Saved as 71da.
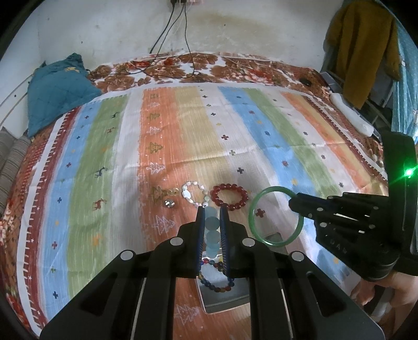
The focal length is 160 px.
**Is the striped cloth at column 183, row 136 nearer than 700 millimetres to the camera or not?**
Yep

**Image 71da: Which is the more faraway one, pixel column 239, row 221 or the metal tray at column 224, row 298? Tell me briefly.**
pixel column 239, row 221

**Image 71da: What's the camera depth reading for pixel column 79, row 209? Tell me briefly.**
Around 254 millimetres.

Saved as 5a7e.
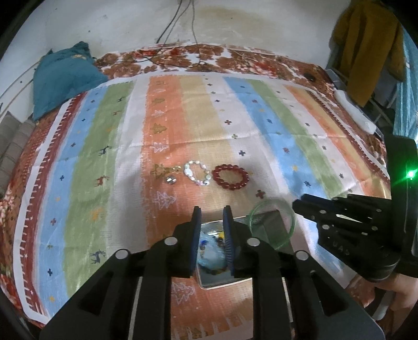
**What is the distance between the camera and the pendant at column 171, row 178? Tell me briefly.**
It's 309 millimetres away.

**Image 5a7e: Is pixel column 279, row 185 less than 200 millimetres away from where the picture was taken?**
Nope

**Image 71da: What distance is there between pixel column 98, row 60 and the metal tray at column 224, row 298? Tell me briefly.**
I'd say 1189 millimetres.

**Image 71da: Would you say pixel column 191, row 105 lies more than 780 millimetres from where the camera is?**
Nope

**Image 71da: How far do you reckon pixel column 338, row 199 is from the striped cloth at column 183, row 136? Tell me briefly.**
roughly 376 millimetres

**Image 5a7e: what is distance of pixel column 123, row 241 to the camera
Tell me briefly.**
Pixel column 123, row 241 sits about 222 millimetres away.

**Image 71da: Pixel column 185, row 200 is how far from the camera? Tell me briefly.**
I'd estimate 307 millimetres.

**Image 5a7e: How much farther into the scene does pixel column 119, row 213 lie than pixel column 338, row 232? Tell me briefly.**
My estimate is 153 millimetres.

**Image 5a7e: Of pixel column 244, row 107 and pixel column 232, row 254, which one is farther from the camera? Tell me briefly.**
Pixel column 244, row 107.

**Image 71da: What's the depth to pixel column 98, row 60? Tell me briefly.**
Looks like 598 millimetres.

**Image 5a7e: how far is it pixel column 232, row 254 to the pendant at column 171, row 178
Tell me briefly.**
The distance is about 257 millimetres.

